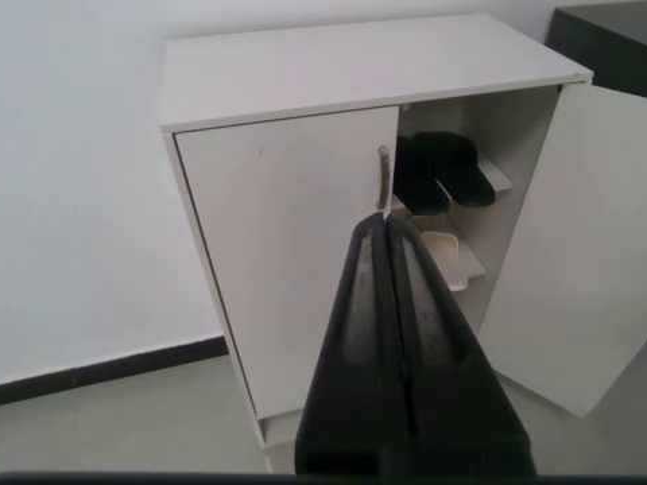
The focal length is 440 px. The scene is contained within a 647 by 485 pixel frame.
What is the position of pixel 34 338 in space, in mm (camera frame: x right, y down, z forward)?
(-596, 199, 940)

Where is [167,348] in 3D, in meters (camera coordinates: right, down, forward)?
(-0.362, 0.247, 1.049)

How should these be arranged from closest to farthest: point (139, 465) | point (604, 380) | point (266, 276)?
point (266, 276), point (604, 380), point (139, 465)

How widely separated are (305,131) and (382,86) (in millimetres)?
99

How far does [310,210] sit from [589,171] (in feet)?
1.221

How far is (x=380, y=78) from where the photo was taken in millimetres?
495

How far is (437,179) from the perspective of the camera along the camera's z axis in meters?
0.710

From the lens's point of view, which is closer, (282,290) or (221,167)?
(221,167)

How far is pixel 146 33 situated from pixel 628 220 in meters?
0.705

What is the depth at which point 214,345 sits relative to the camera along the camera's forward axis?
3.550 ft

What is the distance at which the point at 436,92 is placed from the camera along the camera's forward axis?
0.470 metres

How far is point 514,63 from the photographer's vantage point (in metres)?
0.524

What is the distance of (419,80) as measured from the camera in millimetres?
490

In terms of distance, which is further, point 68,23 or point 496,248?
point 496,248

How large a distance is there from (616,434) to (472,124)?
0.788m

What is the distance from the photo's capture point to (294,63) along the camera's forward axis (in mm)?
534

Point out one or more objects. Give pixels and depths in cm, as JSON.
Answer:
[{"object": "handle", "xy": [384, 178], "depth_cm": 52.6}]

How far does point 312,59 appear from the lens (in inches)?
21.32
